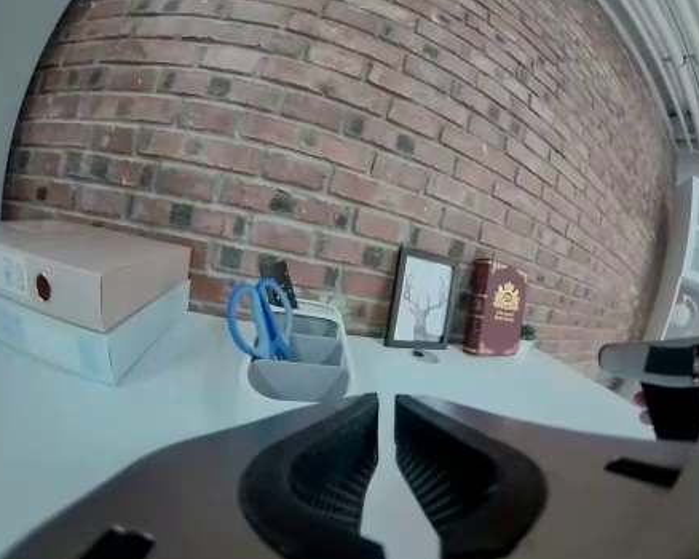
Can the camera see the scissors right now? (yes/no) Yes
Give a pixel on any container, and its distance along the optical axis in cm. (300, 374), 20.9 cm
